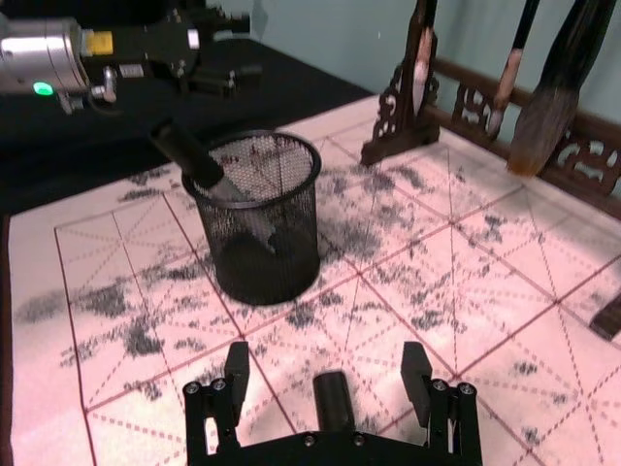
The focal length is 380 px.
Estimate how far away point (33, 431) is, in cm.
21.7
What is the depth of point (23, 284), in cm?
30.3
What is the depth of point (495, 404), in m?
0.22
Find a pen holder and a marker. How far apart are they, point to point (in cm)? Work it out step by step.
Pen holder: at (263, 244), depth ≈ 24.2 cm
Marker: at (332, 400), depth ≈ 20.7 cm
Offset in the image plane ≈ 9.4 cm
Depth offset = 24.2 - 20.7 = 3.5 cm
Straight-line distance = √(offset in the image plane² + depth offset²) = √(9.4² + 3.5²) = 10.0 cm
